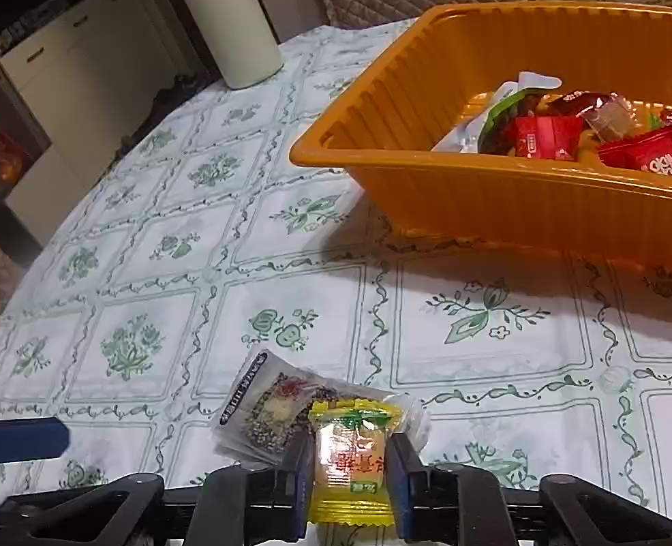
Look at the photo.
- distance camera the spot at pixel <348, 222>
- 295 millimeters
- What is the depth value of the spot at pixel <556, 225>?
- 208 millimeters
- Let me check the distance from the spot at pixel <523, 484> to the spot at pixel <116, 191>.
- 436 millimeters
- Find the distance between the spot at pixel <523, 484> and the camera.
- 161 millimeters
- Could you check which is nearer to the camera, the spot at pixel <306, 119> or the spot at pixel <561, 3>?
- the spot at pixel <561, 3>
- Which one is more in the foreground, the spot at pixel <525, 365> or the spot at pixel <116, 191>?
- the spot at pixel <525, 365>
